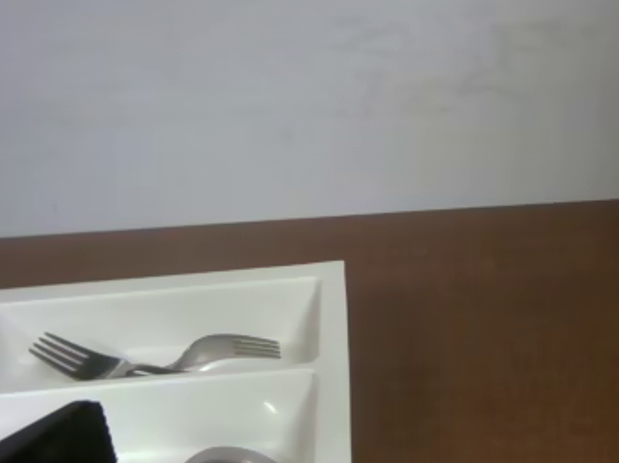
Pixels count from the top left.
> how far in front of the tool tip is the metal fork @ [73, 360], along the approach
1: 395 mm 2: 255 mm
2
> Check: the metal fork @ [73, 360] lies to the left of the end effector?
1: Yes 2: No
1
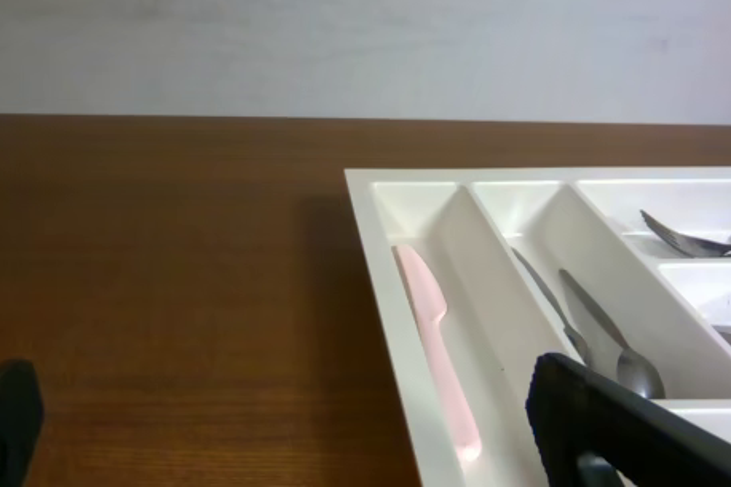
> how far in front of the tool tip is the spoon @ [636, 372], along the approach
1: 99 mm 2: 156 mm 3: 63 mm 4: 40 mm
2
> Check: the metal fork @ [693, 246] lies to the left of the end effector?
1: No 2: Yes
1
